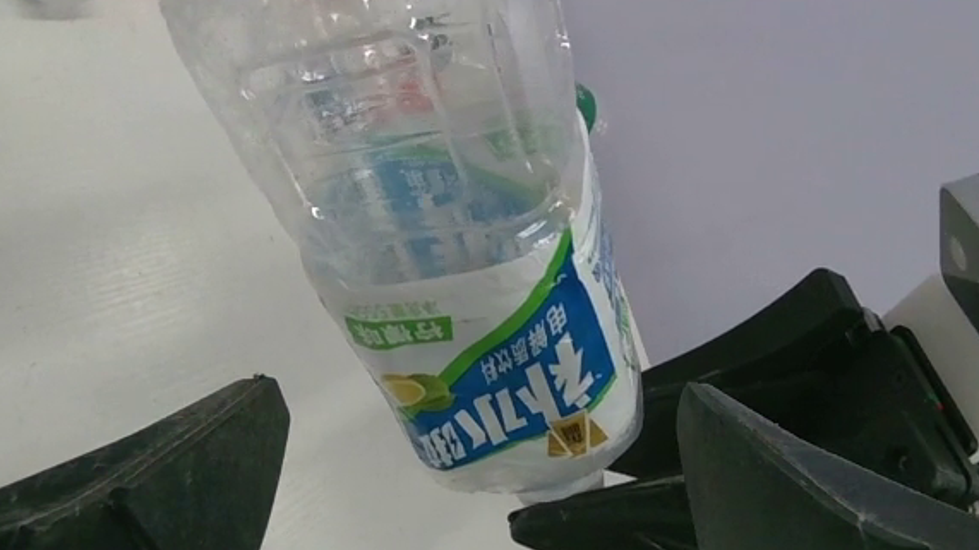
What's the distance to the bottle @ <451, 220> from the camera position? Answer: 14.0 cm.
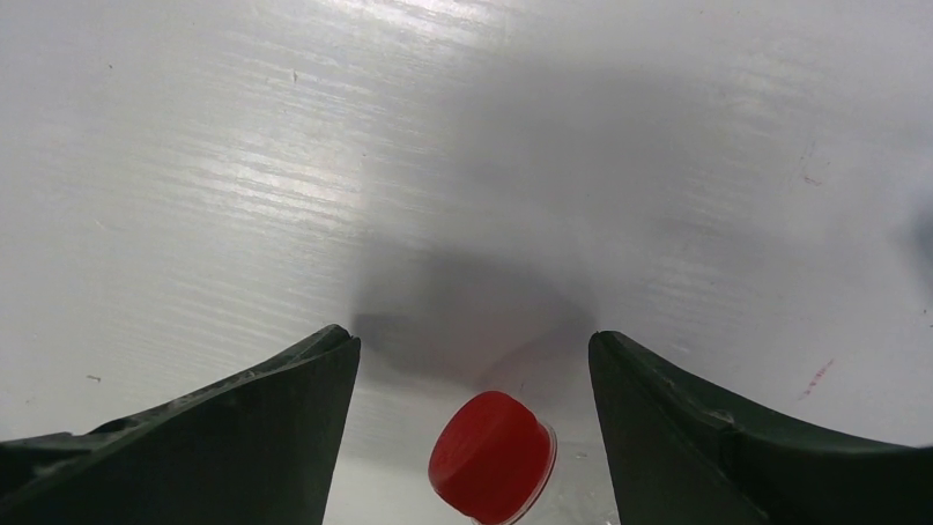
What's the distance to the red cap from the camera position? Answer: 13.5 cm.
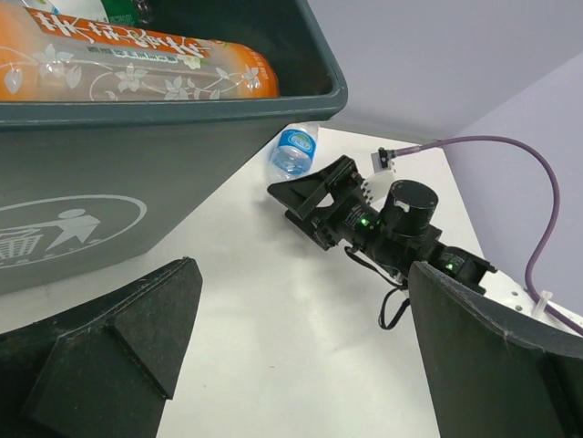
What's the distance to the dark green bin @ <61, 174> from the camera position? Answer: 18.7 cm.
